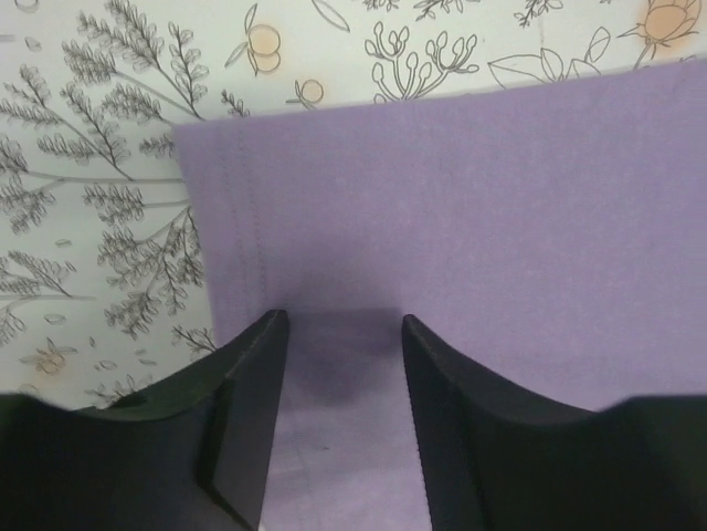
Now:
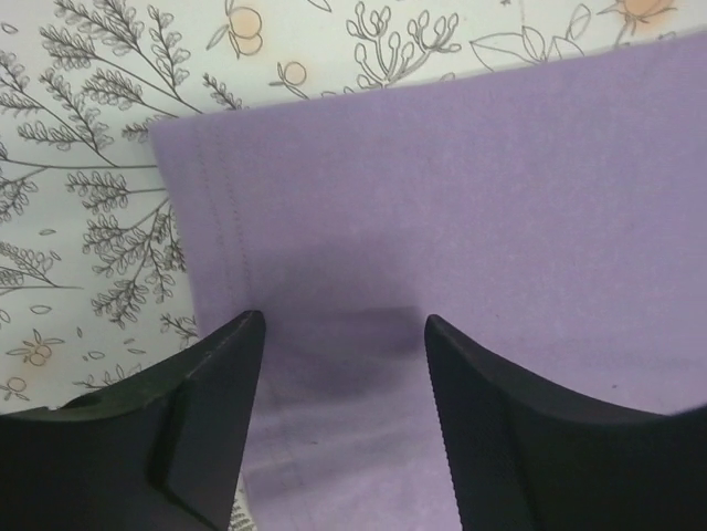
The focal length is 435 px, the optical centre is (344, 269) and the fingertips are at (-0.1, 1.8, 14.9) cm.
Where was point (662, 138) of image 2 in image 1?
[686, 159]
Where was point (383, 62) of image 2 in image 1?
[401, 82]
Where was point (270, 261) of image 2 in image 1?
[285, 271]
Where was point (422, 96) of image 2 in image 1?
[447, 109]
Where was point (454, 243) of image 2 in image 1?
[472, 257]
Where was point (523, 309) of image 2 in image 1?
[539, 325]
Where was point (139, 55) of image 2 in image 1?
[158, 71]
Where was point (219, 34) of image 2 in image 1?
[238, 52]
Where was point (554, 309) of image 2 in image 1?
[571, 326]
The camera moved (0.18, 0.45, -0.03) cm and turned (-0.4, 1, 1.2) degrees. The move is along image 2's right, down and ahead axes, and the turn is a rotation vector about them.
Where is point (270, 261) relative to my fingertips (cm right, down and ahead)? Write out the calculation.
Match in image 1: (285, 271)
Lens distortion: small
Without the rotation = (285, 271) rotated by (0.4, -1, -1.2) degrees = (277, 269)
Parallax in y = 269 - 261 = 8 px, too small to triangulate
Estimated depth ≈ 14.8 cm
Right of the camera = (x - centre x) · depth / focal length = (270 - 344) · 14.8 / 435 = -2.5 cm
Down from the camera = (y - centre y) · depth / focal length = (261 - 269) · 14.8 / 435 = -0.3 cm
From the fingertips = (right, down, depth) - fingertips = (-2.5, -0.3, 14.8) - (-0.1, 1.8, 14.9) = (-2.4, -2.1, -0.1) cm
Between the fingers? maybe
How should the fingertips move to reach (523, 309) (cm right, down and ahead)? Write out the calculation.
Match in image 1: (539, 325)
Lens distortion: small
Without the rotation = (539, 325) rotated by (0.4, -1, -1.2) degrees = (531, 318)
Parallax in y = 318 - 309 = 9 px, too small to triangulate
Estimated depth ≈ 16.0 cm
Right of the camera = (x - centre x) · depth / focal length = (523 - 344) · 16.0 / 435 = 6.6 cm
Down from the camera = (y - centre y) · depth / focal length = (309 - 269) · 16.0 / 435 = 1.5 cm
From the fingertips = (right, down, depth) - fingertips = (6.6, 1.5, 16.0) - (-0.1, 1.8, 14.9) = (6.7, -0.3, 1.1) cm
Between the fingers? no
